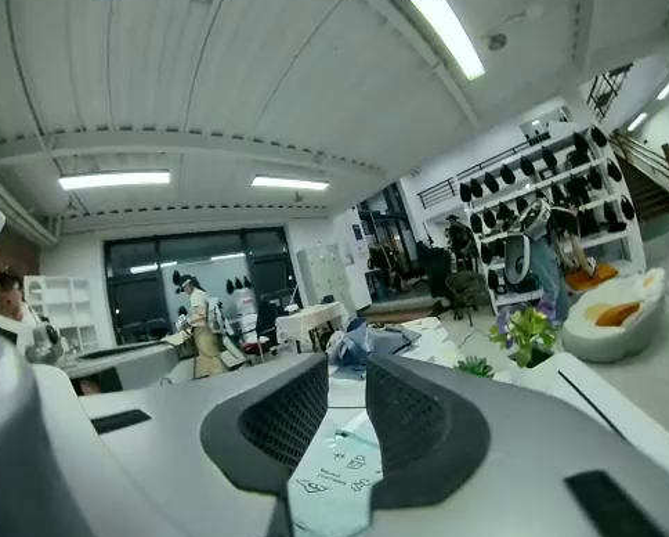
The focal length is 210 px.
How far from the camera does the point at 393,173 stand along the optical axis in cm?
355.8

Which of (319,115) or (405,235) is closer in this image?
(319,115)

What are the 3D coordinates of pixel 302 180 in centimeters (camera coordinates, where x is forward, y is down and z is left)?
(268.5, -118.8, 45.5)

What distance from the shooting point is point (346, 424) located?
37.2 cm

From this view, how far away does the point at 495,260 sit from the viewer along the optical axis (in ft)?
7.313

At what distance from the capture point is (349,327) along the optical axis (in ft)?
3.444

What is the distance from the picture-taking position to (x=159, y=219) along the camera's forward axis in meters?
2.801

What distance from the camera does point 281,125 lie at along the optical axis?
2.000 metres

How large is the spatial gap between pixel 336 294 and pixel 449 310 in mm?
2126

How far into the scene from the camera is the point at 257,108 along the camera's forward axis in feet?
5.476

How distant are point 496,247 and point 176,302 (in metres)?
4.817

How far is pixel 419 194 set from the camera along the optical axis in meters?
5.354

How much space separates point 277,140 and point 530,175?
3094mm

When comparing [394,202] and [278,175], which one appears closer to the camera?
[278,175]

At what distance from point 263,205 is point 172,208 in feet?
5.379

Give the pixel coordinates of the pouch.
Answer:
(335, 480)

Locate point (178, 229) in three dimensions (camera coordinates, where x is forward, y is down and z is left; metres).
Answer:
(3.112, -0.626, 2.665)

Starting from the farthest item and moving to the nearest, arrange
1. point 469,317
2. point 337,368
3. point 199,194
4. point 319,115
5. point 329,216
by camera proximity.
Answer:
point 329,216
point 199,194
point 469,317
point 319,115
point 337,368
